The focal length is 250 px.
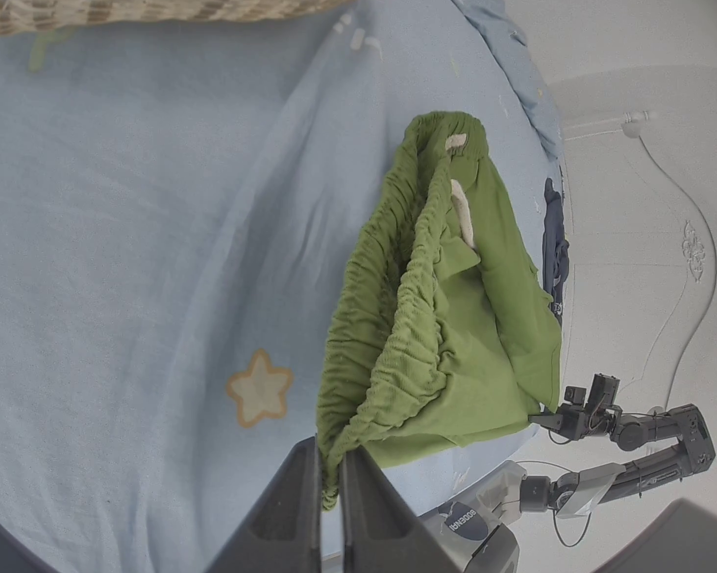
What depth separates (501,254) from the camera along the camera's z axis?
187 millimetres

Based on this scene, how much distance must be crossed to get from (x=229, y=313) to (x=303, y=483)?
74 millimetres

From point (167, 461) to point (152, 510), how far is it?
30 mm

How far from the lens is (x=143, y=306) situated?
0.252 feet

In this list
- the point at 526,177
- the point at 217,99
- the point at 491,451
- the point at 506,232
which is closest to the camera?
the point at 217,99

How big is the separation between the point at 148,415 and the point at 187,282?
2.28 inches

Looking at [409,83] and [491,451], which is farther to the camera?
[491,451]

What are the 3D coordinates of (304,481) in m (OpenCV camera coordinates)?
(-0.014, 0.055, 0.059)

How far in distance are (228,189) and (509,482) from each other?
68.1 centimetres

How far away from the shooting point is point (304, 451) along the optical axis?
0.234ft

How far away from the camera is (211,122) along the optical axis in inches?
3.74

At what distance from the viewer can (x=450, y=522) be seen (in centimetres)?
24.2

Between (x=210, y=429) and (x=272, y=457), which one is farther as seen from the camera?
(x=272, y=457)

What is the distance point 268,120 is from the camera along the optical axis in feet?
0.372

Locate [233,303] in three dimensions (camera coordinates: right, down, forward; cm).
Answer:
(-5.4, 0.7, 10.3)

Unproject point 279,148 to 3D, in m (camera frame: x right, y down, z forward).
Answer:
(-0.039, -0.071, 0.118)

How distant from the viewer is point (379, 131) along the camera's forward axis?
6.65 inches

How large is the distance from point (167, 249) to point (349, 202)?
102 millimetres

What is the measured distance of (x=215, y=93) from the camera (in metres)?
0.095

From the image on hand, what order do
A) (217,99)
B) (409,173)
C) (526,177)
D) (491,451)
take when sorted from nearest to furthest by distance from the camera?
1. (217,99)
2. (409,173)
3. (491,451)
4. (526,177)

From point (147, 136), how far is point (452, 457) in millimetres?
371

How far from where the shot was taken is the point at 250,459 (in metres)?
0.103

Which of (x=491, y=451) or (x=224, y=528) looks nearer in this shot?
(x=224, y=528)
